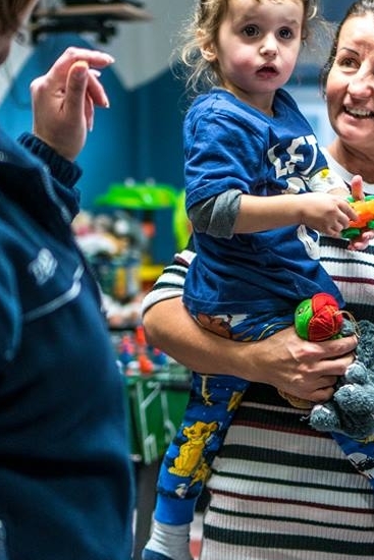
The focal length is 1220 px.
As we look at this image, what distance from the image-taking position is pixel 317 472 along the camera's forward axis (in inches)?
63.9

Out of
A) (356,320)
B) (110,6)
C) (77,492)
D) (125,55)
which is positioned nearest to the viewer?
(77,492)

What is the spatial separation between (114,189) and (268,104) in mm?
3917

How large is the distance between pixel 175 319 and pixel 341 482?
35cm

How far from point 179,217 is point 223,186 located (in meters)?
3.73

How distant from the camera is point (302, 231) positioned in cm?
173

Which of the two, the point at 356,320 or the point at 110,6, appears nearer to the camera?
the point at 356,320

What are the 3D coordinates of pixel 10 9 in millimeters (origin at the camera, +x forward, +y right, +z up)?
(875, -126, 194)

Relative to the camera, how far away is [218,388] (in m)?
1.74

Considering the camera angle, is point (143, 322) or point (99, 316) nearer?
point (99, 316)

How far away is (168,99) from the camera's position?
6506 millimetres

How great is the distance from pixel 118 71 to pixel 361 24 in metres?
4.77

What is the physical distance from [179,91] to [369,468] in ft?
16.6

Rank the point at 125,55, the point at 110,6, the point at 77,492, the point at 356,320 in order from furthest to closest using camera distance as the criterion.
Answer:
the point at 125,55 → the point at 110,6 → the point at 356,320 → the point at 77,492

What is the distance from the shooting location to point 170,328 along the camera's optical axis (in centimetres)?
177

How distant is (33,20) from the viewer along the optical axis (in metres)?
5.33

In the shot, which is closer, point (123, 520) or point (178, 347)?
point (123, 520)

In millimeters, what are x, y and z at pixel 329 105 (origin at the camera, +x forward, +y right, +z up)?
(1766, 208, 254)

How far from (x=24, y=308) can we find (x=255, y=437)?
83 centimetres

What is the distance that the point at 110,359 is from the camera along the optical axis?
954 millimetres

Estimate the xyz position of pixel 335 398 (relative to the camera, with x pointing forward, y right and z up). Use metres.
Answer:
(1.59, 0.20, -0.16)

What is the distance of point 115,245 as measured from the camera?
545 cm

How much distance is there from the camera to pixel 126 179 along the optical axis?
21.1 ft
